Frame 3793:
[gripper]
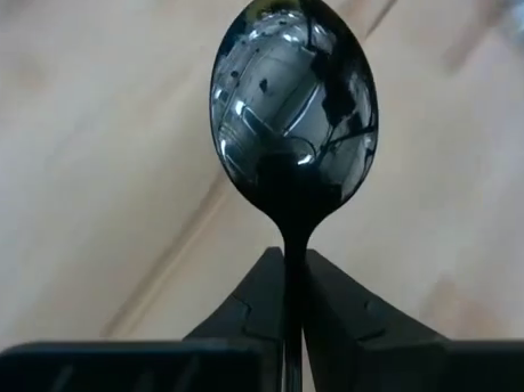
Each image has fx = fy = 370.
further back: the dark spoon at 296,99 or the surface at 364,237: The surface at 364,237
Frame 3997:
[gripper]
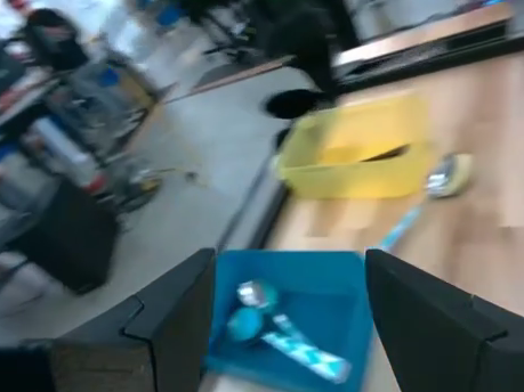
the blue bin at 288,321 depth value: 40 cm
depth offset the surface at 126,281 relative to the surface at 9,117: -54 cm
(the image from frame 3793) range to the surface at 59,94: 15 cm
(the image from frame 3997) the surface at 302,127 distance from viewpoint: 57 cm
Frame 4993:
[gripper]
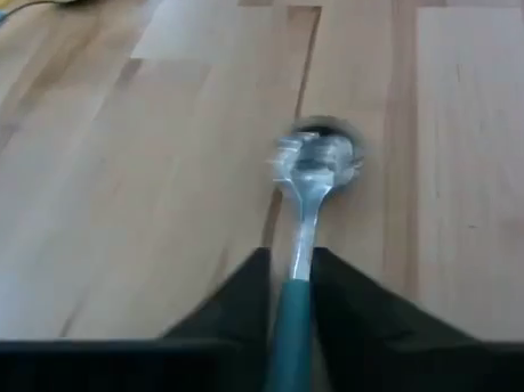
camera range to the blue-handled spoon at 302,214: 11 cm
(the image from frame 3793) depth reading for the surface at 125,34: 15 cm
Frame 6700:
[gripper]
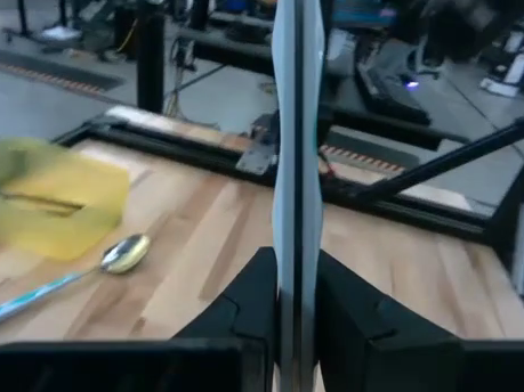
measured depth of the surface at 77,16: 446 cm
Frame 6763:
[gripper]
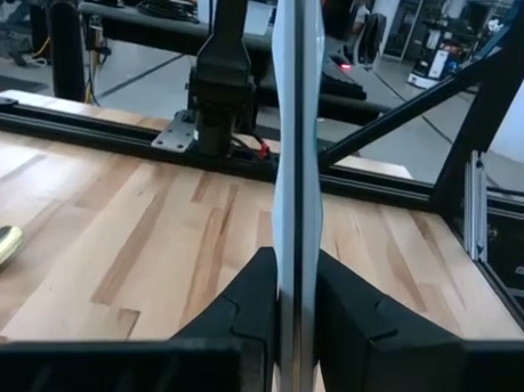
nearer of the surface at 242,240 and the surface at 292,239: The surface at 292,239
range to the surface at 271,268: 9 cm
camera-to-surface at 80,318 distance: 28 cm
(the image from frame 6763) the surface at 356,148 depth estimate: 52 cm
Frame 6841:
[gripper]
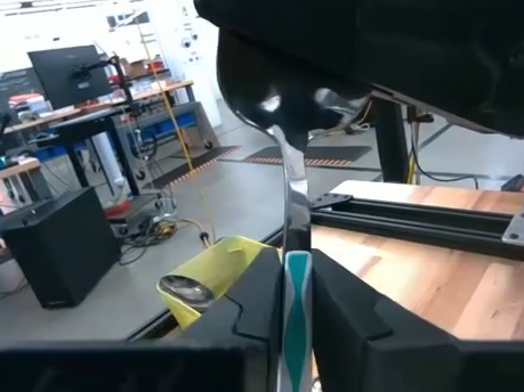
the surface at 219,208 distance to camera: 316 cm
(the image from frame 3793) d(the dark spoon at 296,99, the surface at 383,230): 9 cm
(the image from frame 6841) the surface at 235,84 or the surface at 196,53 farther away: The surface at 196,53
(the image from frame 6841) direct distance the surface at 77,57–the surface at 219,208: 168 cm
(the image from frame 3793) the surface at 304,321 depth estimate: 9 cm
